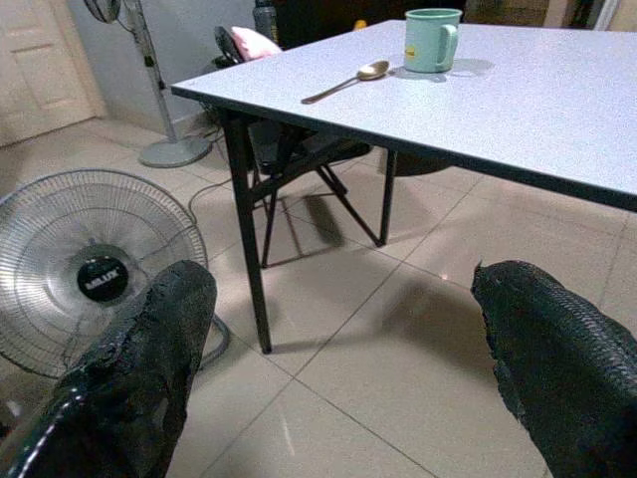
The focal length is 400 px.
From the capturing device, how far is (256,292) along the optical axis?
0.89 meters

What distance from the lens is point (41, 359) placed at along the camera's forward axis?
0.77 meters

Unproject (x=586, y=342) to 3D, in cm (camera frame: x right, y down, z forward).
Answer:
(4.3, 1.7, 6.5)

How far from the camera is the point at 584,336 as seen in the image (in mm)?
66

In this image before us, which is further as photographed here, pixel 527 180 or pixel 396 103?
pixel 396 103

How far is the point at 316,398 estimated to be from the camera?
91.4 centimetres

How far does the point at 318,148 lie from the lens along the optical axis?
0.90 metres

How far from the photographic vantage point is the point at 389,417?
86.9 cm

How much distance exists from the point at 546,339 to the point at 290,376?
0.95 metres

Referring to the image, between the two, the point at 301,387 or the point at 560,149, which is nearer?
the point at 560,149

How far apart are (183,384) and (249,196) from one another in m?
0.68

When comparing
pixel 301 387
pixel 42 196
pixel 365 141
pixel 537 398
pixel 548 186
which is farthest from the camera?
pixel 301 387

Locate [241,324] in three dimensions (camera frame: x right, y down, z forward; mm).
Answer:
(-208, 241, 1098)

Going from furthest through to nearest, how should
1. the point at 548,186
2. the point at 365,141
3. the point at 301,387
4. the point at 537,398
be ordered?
the point at 301,387 > the point at 365,141 > the point at 548,186 > the point at 537,398

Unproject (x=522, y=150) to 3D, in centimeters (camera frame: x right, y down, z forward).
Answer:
(18.8, -7.8, 37.2)

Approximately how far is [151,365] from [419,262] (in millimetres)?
1225

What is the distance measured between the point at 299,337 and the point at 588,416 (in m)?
1.02

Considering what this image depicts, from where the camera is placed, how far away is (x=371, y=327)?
1.06m

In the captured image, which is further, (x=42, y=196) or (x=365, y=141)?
(x=42, y=196)

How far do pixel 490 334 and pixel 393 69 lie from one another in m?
0.61

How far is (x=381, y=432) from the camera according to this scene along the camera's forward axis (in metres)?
0.85

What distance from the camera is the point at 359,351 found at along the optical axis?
100.3cm

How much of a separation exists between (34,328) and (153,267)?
234 mm
